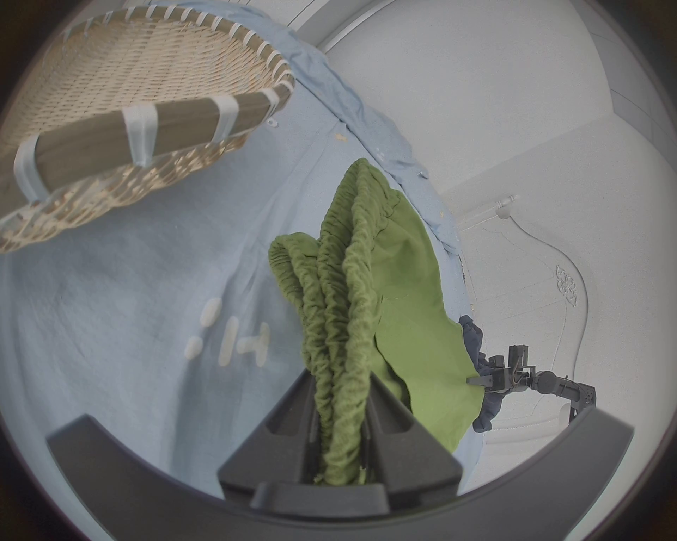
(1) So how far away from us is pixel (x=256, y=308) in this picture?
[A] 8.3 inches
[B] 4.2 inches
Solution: [B]
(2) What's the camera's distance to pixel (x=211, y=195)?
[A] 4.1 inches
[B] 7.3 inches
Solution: [A]
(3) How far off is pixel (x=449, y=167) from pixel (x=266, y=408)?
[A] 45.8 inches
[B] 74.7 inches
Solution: [B]
